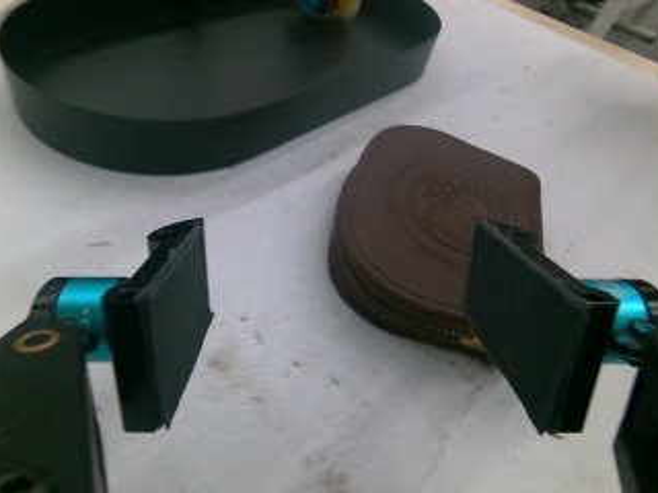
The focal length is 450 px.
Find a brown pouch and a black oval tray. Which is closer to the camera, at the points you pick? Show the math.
Brown pouch: at (426, 183), depth ~ 19.0 cm
Black oval tray: at (163, 87), depth ~ 25.6 cm
Comparison: 19.0 < 25.6
Answer: brown pouch
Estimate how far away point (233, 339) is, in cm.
15.7
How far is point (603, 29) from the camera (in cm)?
221.5
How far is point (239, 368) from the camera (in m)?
0.150
